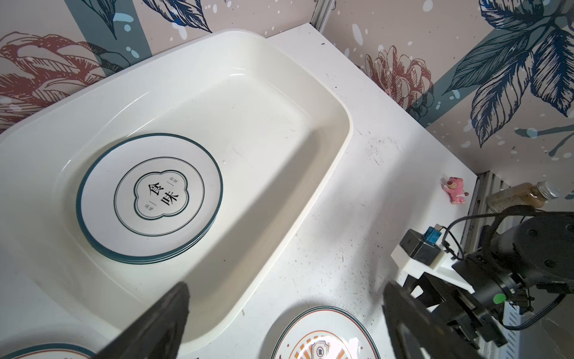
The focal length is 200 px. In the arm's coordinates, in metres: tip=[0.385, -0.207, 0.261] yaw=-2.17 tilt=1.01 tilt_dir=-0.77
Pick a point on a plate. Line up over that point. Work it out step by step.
Plate: at (150, 193)
Going straight down, the gripper lands at: (246, 296)
Error right in the picture ≈ -0.146 m
Error up in the picture ≈ 0.125 m
Picture right, in the arm's axes = (cos(yaw), sin(yaw)) = (cos(-2.17), sin(-2.17)) = (-0.564, -0.826)
Picture up, in the arm's axes = (-sin(yaw), cos(yaw)) = (0.826, -0.564)
Move = error right × picture right + error up × picture up = -0.146 × (-0.564, -0.826) + 0.125 × (0.826, -0.564) = (0.186, 0.050) m
Target = tip + move = (0.385, -0.207) + (0.186, 0.050) = (0.571, -0.157) m
Length of the move = √(0.186² + 0.050²) = 0.193 m
Lined up before moving (within 0.02 m)? 0.193 ≥ 0.02, so no
